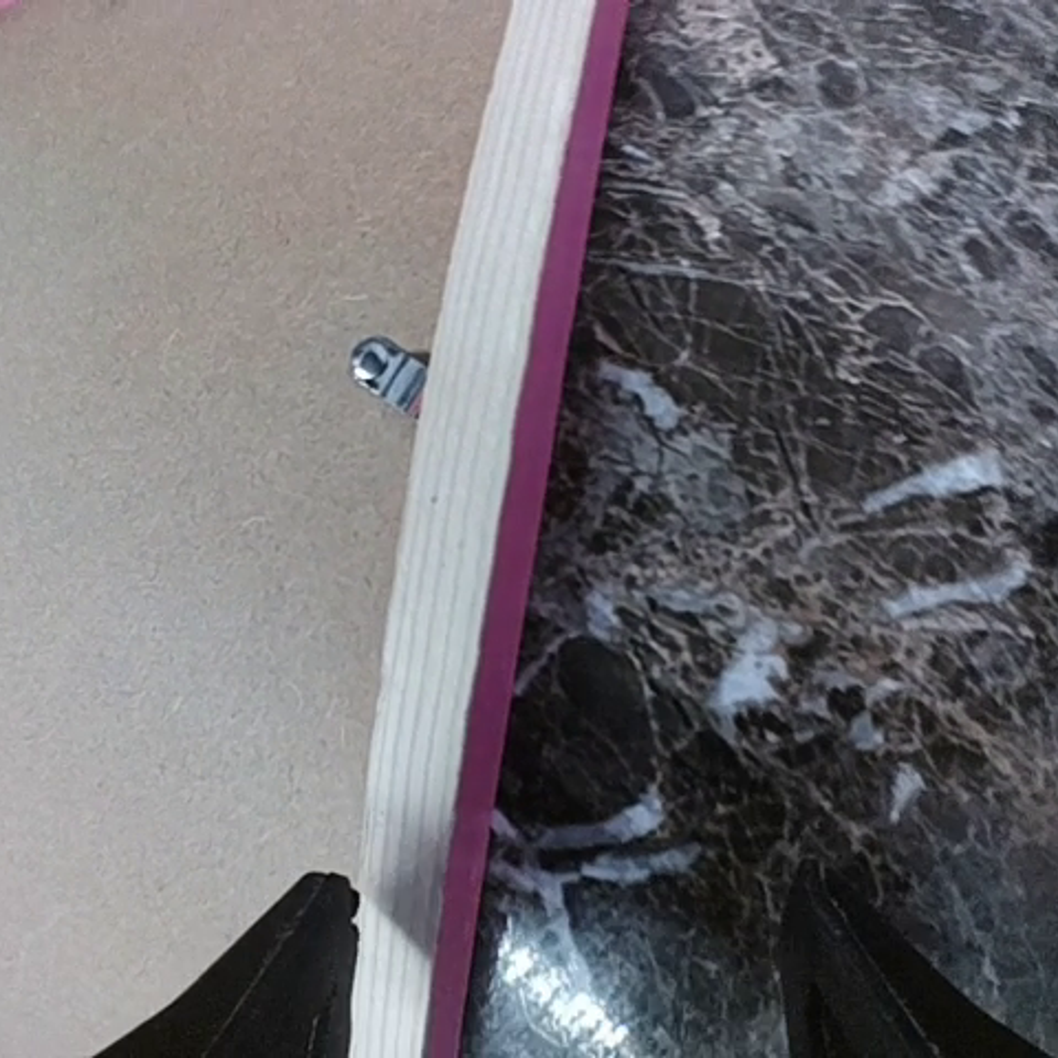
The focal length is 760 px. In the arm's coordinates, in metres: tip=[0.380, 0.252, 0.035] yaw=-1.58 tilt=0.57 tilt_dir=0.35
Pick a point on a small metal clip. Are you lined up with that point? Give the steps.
Small metal clip: at (393, 373)
Spot straight below the gripper: (598, 862)
Gap right in the picture: about -0.030 m
Gap up in the picture: about 0.079 m
Picture right, in the arm's axes = (cos(yaw), sin(yaw)) = (cos(-1.58), sin(-1.58)) = (-0.009, -1.000)
Picture up, in the arm's axes = (-sin(yaw), cos(yaw)) = (1.000, -0.009)
Move = gap right * picture right + gap up * picture up = -0.030 * (-0.009, -1.000) + 0.079 * (1.000, -0.009) = (0.079, 0.029) m
Goal = tip + move = (0.380, 0.252) + (0.079, 0.029) = (0.459, 0.281) m
Length of the move = sqrt(0.079^2 + 0.029^2) = 0.084 m
Lined up (within 0.02 m)? 0.084 >= 0.02, so no
